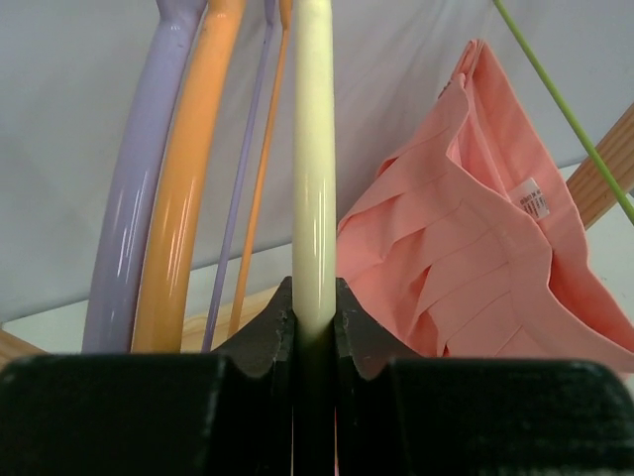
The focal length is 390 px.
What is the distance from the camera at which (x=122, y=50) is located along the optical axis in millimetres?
321

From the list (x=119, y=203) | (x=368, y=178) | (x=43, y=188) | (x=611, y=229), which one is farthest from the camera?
(x=611, y=229)

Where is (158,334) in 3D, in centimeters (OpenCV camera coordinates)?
(-4.0, 2.4, 9.6)

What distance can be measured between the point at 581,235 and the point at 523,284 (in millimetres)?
57

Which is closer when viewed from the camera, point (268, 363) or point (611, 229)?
point (268, 363)

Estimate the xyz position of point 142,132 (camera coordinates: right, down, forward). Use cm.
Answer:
(-4.8, -2.9, 10.6)

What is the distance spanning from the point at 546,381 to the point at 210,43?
12.1cm

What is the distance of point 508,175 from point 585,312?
0.150 metres

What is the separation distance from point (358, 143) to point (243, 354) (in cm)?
46.6

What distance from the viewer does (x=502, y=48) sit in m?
0.464

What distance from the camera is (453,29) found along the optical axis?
1.377 feet

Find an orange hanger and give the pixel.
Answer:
[188,197]

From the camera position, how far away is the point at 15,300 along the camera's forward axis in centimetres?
54.5

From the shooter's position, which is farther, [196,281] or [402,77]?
[196,281]

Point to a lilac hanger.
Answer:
(129, 217)

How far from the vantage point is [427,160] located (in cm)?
43.4

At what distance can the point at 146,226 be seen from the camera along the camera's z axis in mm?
103

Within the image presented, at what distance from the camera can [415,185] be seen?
460 mm

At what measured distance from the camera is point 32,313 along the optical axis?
578 mm

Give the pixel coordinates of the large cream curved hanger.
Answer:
(315, 148)
